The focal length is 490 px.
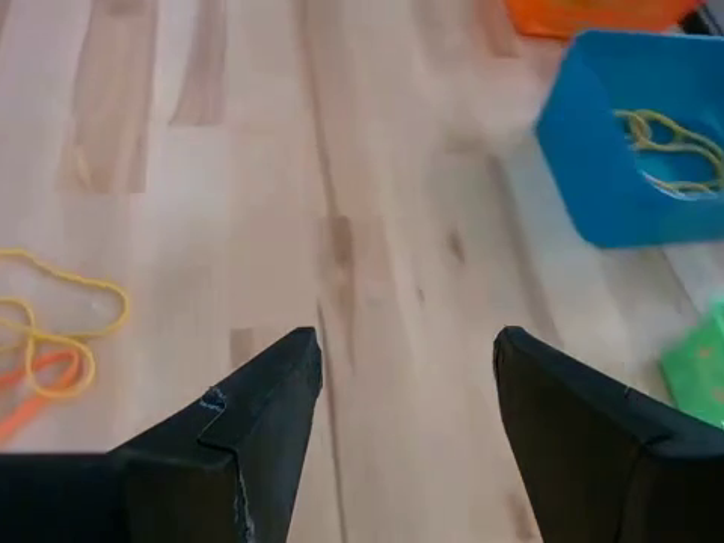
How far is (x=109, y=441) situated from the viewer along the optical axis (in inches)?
8.14

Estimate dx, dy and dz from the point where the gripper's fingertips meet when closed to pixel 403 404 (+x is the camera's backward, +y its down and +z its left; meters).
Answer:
(-0.128, 0.047, -0.008)

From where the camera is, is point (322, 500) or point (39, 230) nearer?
point (322, 500)

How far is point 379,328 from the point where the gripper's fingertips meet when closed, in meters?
0.144

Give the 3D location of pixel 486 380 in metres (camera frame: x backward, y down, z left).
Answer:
(-0.250, 0.056, -0.064)

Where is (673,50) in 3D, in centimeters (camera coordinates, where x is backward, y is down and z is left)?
(-32.0, -14.7, -20.8)

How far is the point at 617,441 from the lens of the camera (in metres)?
0.064

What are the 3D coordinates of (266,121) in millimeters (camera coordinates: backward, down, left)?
(-300, -92, 59)

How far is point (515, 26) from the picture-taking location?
1.288ft

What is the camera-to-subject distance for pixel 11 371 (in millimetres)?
211

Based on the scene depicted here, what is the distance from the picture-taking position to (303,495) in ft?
0.693

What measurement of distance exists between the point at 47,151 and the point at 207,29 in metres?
0.134

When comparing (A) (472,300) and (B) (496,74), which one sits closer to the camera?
(A) (472,300)

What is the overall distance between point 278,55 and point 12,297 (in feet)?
0.706

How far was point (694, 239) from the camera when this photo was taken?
313mm

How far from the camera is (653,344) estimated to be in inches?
11.00

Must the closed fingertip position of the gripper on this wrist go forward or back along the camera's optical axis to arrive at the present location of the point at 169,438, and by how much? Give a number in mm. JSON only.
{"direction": "back", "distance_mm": 48}

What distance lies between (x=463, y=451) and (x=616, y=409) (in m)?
0.177

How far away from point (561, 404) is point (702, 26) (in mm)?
498

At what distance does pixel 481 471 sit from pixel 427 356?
2.33 inches

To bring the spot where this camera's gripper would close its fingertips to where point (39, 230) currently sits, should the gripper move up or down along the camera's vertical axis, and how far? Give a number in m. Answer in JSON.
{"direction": "up", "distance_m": 0.038}

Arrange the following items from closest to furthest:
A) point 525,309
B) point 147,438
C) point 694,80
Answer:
point 147,438, point 525,309, point 694,80

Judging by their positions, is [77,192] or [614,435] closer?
[614,435]

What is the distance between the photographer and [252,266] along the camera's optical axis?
0.838 ft

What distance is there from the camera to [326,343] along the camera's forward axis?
244 millimetres

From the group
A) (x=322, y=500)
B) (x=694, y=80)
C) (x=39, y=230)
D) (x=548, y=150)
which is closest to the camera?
(x=322, y=500)
